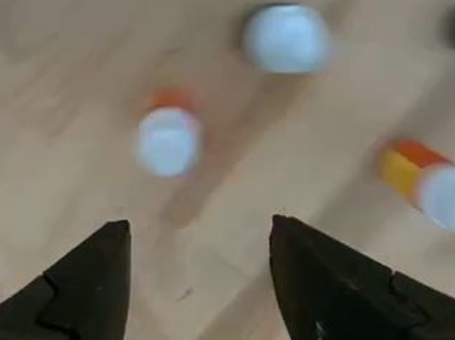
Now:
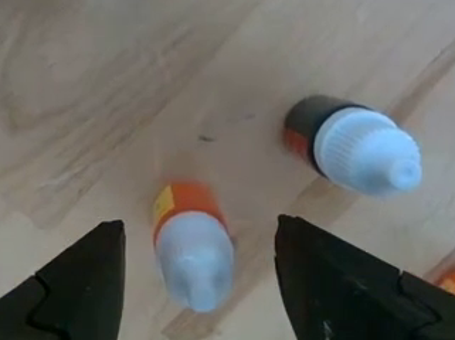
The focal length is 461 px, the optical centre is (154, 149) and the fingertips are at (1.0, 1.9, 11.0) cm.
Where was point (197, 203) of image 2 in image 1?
[172, 101]
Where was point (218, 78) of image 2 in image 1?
out of view
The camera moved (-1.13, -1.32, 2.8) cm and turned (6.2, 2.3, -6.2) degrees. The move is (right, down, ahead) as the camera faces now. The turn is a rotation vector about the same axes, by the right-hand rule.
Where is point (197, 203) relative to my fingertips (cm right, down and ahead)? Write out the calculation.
Same point in image 1: (172, 101)
Lens distortion: small
Corrected for the turn = (172, 101) rotated by (-6.2, -2.3, 6.2) degrees = (156, 152)
Parallax in y = 152 − 203 = -51 px
Pixels from centre = 152 − 149 = 3 px
Depth = (focal length × move down − pixels from centre × move ahead) / parallax = (461 × (-1.32) − 3 × 2.8) / (-51) = (-608.52 − 8.4) / (-51) = -616.92 / (-51) = 12.1 cm
Right of the camera = (x − centre x) × depth / focal length = (197 − 154) × 12.1 / 461 = 1.1 cm
Down from the camera = (y − centre y) × depth / focal length = (203 − 149) × 12.1 / 461 = 1.4 cm
Offset = (right, down, depth) − fingertips = (1.1, 1.4, 12.1) − (1.0, 1.9, 11.0) = (0.1, -0.5, 1.1) cm
Would the fingertips close on that exact spot? maybe
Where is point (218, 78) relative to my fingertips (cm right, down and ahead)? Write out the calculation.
Same point in image 1: out of view, so can't triangulate
Depth ≈ 12.4 cm
Right of the camera = (x − centre x) × depth / focal length = (218 − 154) × 12.4 / 461 = 1.7 cm
Down from the camera = (y − centre y) × depth / focal length = (78 − 149) × 12.4 / 461 = -1.9 cm
Offset = (right, down, depth) − fingertips = (1.7, -1.9, 12.4) − (1.0, 1.9, 11.0) = (0.7, -3.8, 1.4) cm
Would the fingertips close on that exact spot? no
